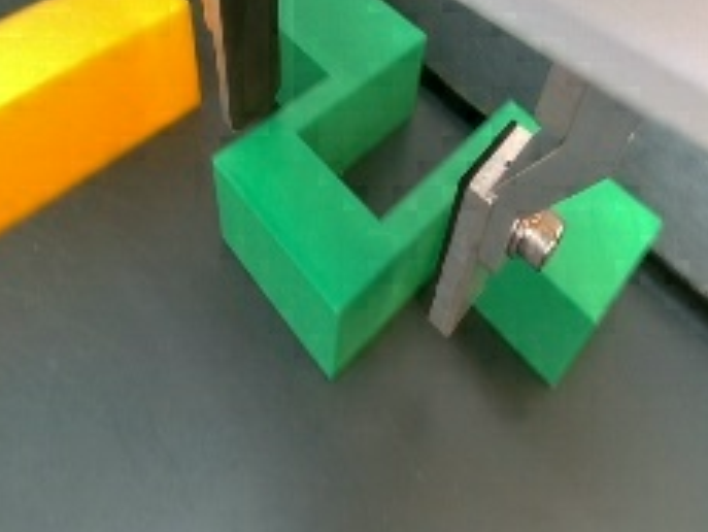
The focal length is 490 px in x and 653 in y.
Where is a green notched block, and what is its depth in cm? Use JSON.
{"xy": [335, 273], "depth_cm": 14.0}
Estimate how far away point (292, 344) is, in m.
0.164
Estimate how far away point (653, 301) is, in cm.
17.8
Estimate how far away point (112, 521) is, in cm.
13.6
